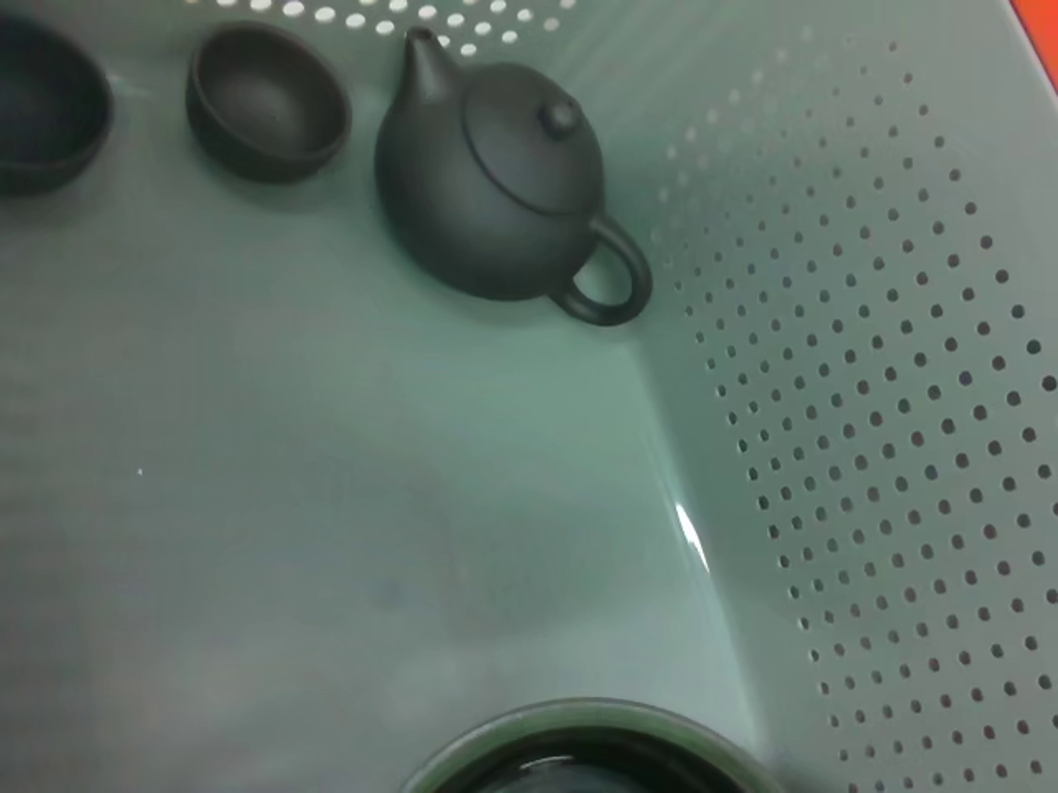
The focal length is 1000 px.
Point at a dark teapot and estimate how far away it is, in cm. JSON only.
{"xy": [486, 156], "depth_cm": 30.3}
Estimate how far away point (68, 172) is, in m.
0.27
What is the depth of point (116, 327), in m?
0.28
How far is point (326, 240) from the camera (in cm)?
31.9
